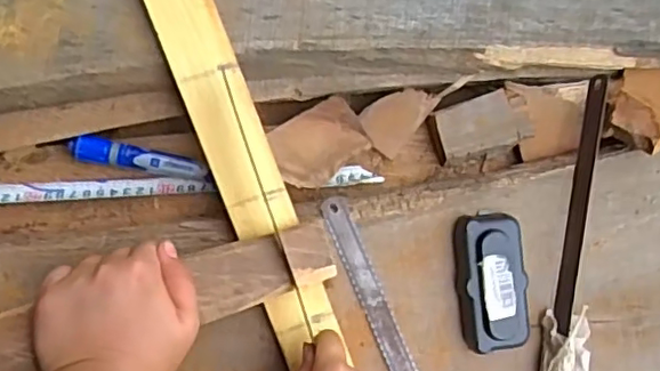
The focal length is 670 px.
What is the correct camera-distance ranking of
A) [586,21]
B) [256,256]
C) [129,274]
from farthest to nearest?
[586,21] → [256,256] → [129,274]

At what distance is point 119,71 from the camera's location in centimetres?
51.8

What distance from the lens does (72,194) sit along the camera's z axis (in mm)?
551

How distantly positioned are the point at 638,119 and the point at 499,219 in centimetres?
13.3

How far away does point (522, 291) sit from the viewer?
0.501 m

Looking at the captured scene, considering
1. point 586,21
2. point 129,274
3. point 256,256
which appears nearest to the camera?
point 129,274

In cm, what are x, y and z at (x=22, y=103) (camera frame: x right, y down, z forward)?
(-22.5, -5.9, 52.3)

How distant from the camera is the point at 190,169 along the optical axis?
0.540 m

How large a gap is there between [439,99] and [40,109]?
1.013 feet

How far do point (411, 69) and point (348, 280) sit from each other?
0.176 m

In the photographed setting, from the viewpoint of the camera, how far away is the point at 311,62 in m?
0.532

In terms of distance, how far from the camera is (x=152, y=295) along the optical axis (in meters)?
0.433

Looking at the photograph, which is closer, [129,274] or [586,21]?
[129,274]

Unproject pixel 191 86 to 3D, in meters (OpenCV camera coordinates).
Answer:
(-0.099, -0.071, 0.506)

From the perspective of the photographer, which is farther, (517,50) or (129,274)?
(517,50)

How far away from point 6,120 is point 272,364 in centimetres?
27.2

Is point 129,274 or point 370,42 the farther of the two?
point 370,42

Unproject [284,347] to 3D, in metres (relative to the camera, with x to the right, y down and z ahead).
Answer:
(-0.033, 0.122, 0.502)

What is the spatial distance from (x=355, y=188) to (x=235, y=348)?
16.0 cm

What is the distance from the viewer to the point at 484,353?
0.519m

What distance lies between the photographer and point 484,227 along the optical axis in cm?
50.4

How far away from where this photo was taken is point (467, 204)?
0.522 meters

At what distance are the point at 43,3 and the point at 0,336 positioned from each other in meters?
0.240
